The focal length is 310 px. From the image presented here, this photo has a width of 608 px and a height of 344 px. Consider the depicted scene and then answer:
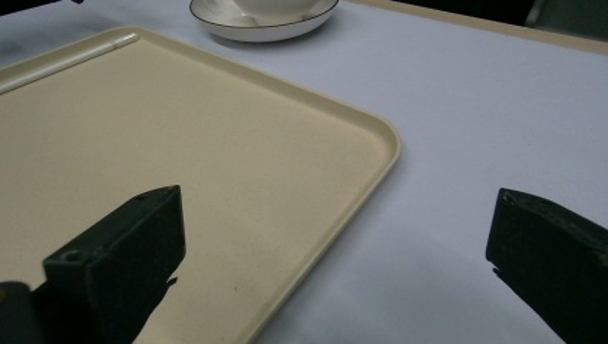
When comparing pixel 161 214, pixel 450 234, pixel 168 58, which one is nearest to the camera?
pixel 161 214

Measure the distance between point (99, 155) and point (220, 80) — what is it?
0.12 m

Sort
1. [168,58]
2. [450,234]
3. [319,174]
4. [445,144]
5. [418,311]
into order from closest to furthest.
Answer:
[418,311] → [450,234] → [319,174] → [445,144] → [168,58]

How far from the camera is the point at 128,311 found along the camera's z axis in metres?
0.07

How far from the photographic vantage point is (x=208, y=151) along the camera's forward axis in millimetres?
234

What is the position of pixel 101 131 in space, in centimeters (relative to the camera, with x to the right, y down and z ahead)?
(-16.8, -3.4, 25.7)

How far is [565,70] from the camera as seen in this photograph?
0.30 meters

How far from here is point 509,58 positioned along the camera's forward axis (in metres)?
0.32

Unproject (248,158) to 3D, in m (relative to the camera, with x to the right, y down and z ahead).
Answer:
(-0.040, -0.010, 0.227)

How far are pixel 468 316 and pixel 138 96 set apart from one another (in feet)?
1.00

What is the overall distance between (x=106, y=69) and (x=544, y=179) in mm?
405

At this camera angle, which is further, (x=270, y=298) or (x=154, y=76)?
(x=154, y=76)

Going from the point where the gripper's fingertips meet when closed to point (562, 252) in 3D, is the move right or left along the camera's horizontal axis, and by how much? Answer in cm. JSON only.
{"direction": "right", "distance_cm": 4.8}

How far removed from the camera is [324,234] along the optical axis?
18.2cm

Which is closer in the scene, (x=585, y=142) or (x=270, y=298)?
(x=270, y=298)

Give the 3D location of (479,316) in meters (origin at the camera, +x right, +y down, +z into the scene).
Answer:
(0.086, 0.071, 0.151)

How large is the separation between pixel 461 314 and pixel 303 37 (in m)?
0.32

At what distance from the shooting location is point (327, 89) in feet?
0.95

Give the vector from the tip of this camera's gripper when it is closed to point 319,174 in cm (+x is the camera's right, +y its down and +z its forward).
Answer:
(0.2, -0.5, 10.1)

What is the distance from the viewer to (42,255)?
18.1cm

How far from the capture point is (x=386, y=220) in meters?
0.19

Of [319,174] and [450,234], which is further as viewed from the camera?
[319,174]

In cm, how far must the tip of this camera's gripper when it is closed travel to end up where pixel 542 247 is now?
6.3

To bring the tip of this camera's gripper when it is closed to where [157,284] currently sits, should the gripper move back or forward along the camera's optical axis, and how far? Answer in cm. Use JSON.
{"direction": "back", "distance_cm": 3.7}

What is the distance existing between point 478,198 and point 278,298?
14.1 cm

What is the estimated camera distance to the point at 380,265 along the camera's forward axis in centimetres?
17.1
